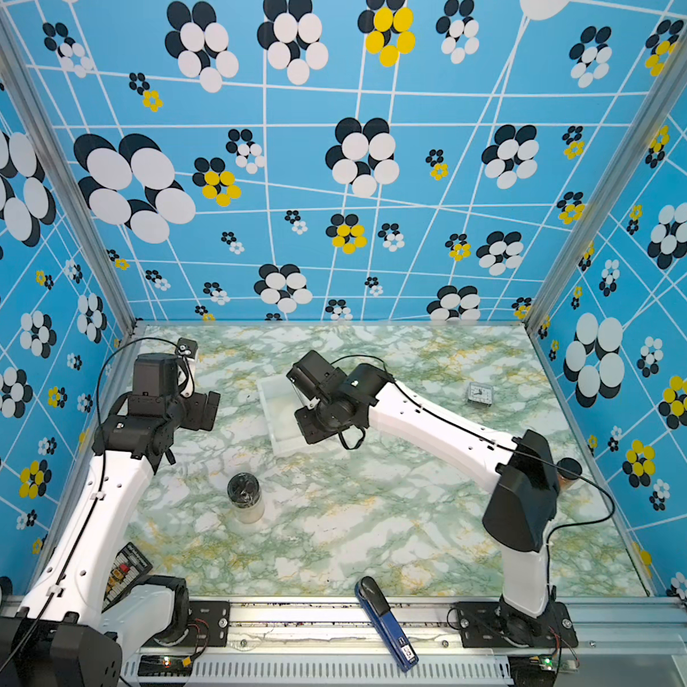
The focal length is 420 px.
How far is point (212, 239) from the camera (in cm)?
106.2
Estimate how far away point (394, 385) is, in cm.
58.0
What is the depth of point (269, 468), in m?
0.947
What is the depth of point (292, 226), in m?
1.035
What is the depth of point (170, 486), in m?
0.922
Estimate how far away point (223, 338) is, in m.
1.199
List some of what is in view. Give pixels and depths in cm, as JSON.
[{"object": "small grey square box", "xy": [482, 394], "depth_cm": 104.1}, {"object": "white jar black lid", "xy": [244, 490], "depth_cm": 79.7}]
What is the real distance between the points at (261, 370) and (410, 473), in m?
0.455
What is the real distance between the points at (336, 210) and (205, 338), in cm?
50.2
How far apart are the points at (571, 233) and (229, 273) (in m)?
0.866
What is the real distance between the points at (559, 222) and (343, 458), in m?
0.762
